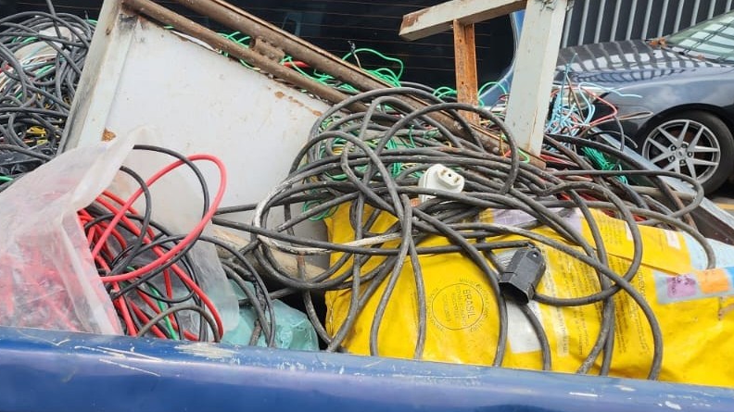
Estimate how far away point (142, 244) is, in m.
1.811
